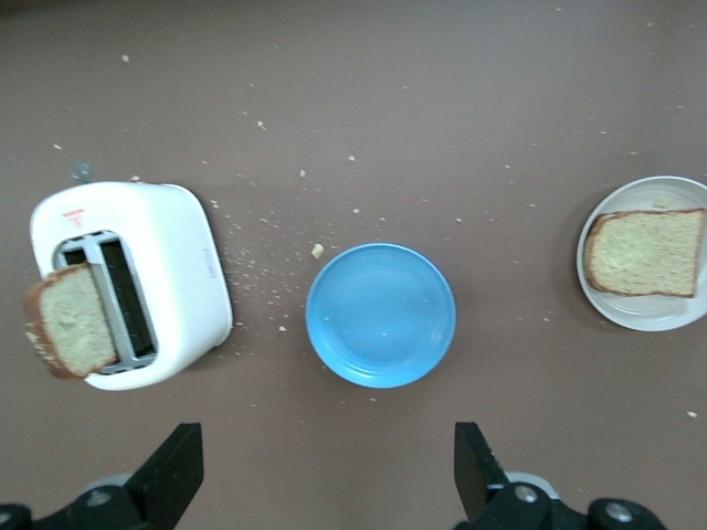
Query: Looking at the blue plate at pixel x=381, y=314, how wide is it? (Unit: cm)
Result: around 19.7 centimeters
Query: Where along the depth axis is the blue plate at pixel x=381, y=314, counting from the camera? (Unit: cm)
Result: around 58.8 centimeters
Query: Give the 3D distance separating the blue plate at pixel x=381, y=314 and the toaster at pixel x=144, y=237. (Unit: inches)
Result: around 12.1 inches
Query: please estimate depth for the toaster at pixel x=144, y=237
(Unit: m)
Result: around 0.436 meters
